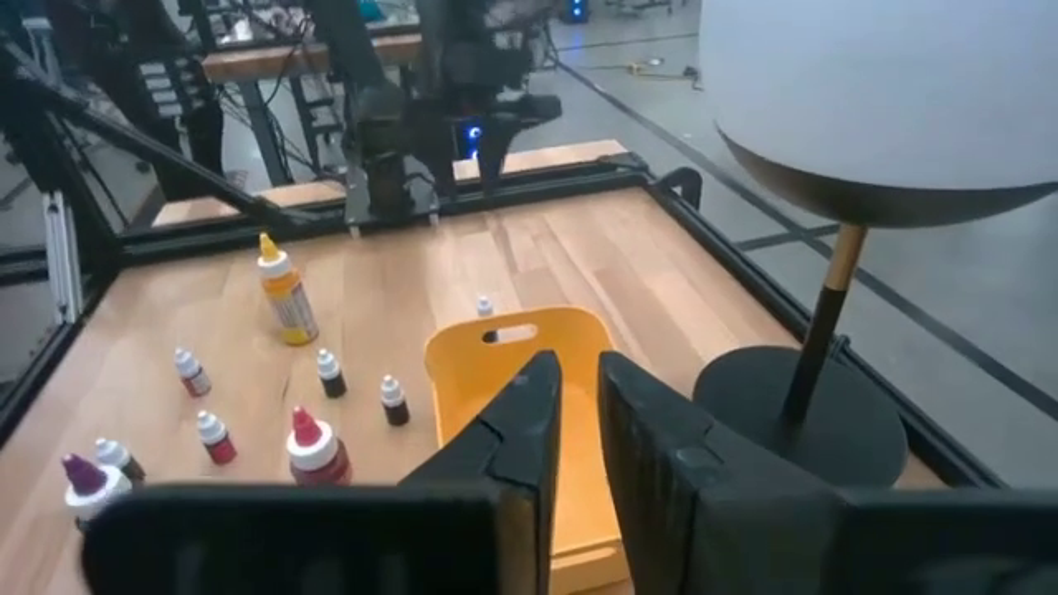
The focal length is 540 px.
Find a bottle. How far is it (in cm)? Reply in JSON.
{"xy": [281, 278], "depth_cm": 50.1}
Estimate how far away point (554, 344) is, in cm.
45.9
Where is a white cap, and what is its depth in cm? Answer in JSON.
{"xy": [210, 427], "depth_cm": 41.1}
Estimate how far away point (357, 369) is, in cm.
51.2
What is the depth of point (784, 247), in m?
2.243
